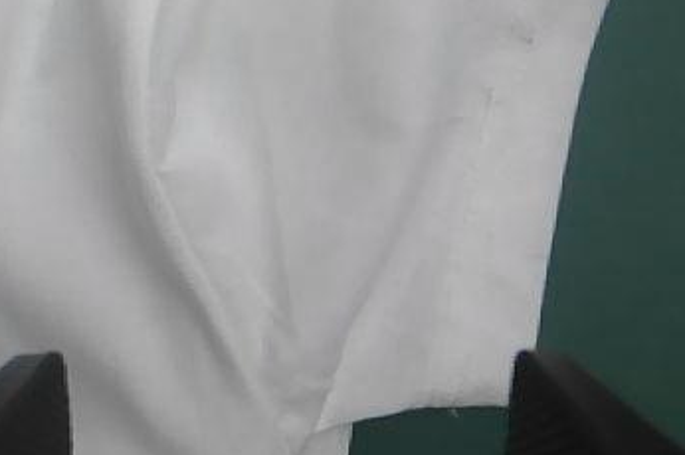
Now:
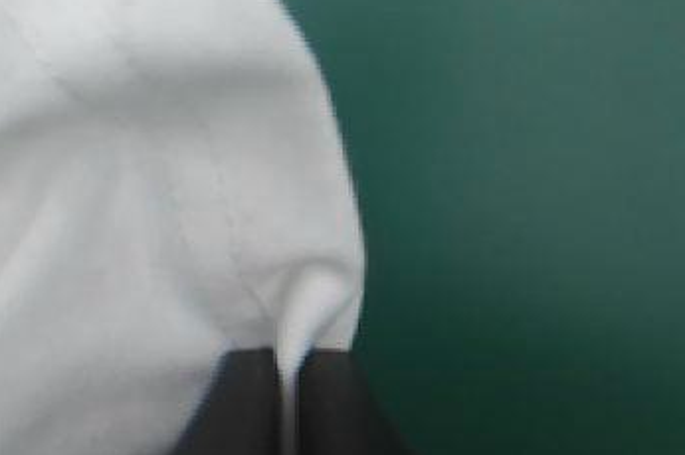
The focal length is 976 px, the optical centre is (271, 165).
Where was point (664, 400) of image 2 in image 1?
out of view
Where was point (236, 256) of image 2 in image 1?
out of view
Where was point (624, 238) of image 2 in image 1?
out of view
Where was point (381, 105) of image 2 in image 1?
out of view
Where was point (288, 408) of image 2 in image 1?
on the gripper
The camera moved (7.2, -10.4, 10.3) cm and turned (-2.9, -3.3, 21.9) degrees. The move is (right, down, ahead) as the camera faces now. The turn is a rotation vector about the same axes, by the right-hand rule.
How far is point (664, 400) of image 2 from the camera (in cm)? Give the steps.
Match in image 1: out of view, so can't triangulate
Depth ≈ 12.3 cm
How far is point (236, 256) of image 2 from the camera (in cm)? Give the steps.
Match in image 1: out of view, so can't triangulate
Depth ≈ 12.1 cm
